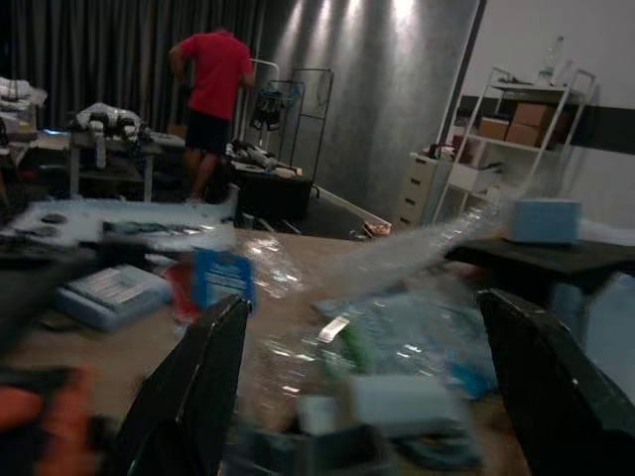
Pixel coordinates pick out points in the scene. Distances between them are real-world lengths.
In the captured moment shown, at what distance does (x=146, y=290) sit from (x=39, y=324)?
0.287 ft

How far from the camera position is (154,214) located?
59.7 centimetres

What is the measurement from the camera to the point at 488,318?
0.10 meters

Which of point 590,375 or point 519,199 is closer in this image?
point 590,375

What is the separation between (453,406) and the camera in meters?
0.30

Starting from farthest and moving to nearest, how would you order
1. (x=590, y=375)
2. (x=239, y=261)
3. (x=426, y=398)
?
(x=239, y=261), (x=426, y=398), (x=590, y=375)

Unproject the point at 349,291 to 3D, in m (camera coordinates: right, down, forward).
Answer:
(0.034, 0.055, 0.461)

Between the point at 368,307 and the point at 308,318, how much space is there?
0.210 ft

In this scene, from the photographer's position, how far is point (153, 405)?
6.4 cm

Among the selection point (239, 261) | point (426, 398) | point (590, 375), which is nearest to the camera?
point (590, 375)

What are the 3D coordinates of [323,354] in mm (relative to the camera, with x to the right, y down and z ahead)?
(3, 92, 334)

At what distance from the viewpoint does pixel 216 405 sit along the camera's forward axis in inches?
3.12

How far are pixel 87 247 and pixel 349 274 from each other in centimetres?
28.4

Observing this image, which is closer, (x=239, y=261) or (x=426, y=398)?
(x=426, y=398)

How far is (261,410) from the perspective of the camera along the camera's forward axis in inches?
10.84

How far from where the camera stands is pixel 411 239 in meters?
0.49

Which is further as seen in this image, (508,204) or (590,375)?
(508,204)

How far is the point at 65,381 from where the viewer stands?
9.20 inches

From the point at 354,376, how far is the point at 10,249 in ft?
1.16

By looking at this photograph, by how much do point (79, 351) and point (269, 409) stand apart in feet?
0.51

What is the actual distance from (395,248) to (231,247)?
0.21 m

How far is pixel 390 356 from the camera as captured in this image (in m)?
0.35

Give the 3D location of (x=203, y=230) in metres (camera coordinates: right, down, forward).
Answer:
(-0.161, -0.017, 0.559)
